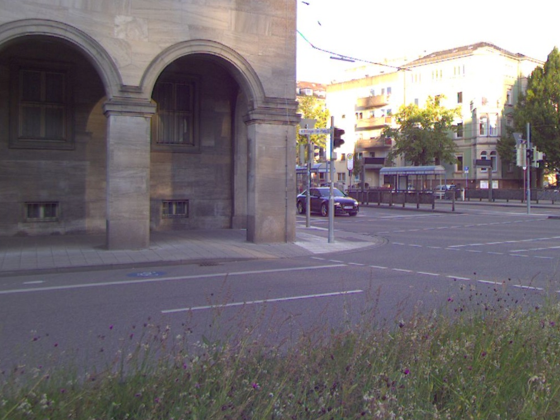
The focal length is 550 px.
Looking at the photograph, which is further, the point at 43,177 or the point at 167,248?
the point at 43,177

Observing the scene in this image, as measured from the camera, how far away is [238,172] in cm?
1825

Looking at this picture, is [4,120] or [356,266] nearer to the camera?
[356,266]

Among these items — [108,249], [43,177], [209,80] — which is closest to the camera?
[108,249]

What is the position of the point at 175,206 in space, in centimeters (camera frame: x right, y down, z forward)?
(-322, -12, 1789)

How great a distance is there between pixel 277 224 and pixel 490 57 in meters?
54.3

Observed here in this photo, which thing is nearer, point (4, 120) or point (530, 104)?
point (4, 120)

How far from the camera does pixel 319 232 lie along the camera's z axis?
17.1m

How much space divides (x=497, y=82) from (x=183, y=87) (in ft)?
173

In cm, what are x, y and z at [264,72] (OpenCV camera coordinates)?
(-40, -360, 1491)

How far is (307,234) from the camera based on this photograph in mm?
16358

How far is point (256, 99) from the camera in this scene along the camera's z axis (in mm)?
14820

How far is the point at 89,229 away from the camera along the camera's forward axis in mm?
16670

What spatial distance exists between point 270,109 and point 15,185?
23.7 feet

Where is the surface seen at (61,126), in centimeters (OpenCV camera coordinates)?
(-612, -230, 1643)

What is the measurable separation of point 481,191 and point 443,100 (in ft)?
78.4

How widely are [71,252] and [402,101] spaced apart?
203ft

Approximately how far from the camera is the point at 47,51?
16.1m

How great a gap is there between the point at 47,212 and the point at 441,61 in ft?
187

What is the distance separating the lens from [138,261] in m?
12.2

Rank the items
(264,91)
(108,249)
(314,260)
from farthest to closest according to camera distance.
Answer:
(264,91), (108,249), (314,260)

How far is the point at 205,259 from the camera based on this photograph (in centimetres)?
1251

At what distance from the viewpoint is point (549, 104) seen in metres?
51.2
